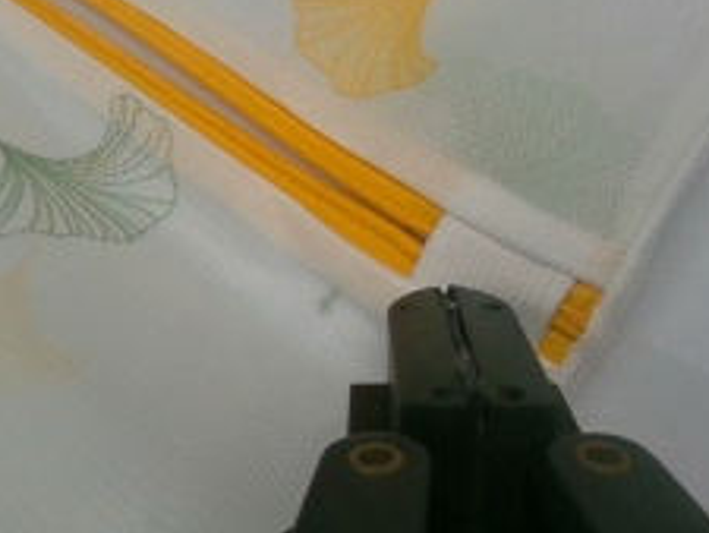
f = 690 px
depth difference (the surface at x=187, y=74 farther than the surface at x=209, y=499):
3 centimeters
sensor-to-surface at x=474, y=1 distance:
12 centimeters
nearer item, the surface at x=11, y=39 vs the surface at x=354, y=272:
The surface at x=354, y=272
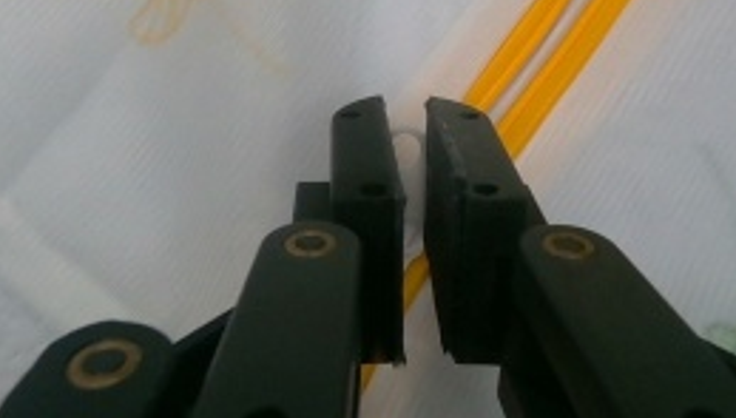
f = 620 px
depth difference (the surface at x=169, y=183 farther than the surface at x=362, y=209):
3 centimeters
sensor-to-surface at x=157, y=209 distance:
11 centimeters
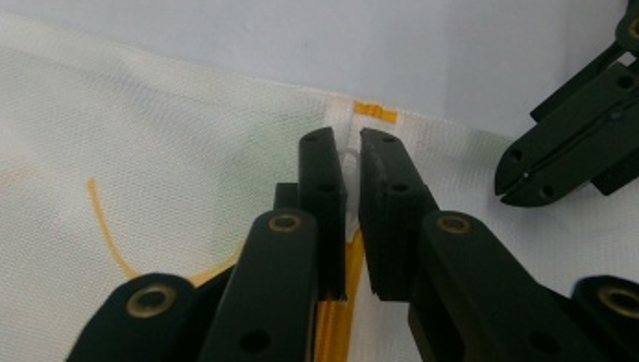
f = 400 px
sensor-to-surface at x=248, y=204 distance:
11 centimeters
